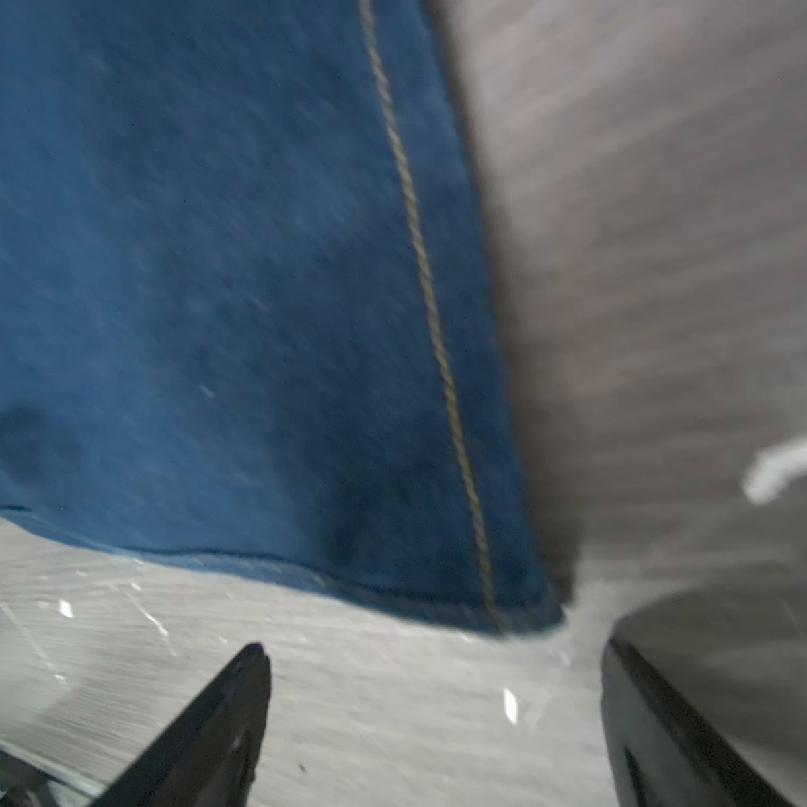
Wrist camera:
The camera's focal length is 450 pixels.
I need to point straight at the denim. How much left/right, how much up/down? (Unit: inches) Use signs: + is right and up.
(-2.4, +2.7)

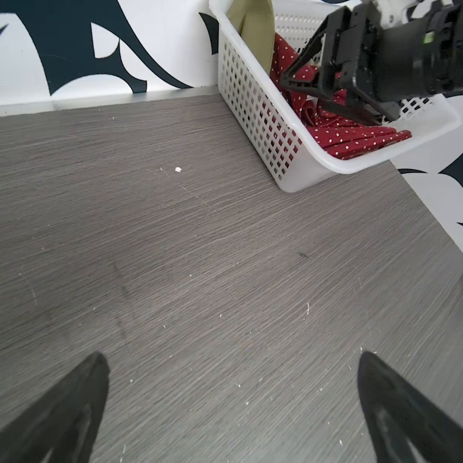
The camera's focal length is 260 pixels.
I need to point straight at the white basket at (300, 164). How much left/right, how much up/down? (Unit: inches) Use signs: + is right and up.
(+3.3, +0.5)

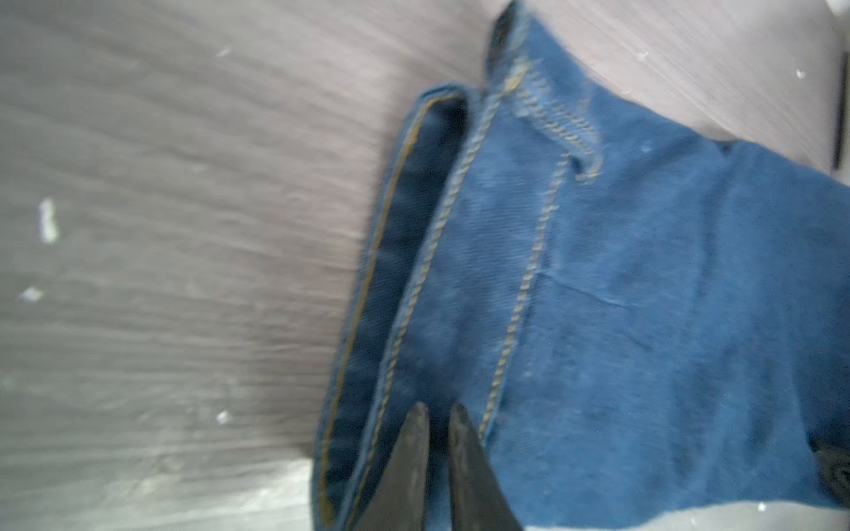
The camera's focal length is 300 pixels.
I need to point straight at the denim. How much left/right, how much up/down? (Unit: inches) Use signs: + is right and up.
(+3.0, +0.7)

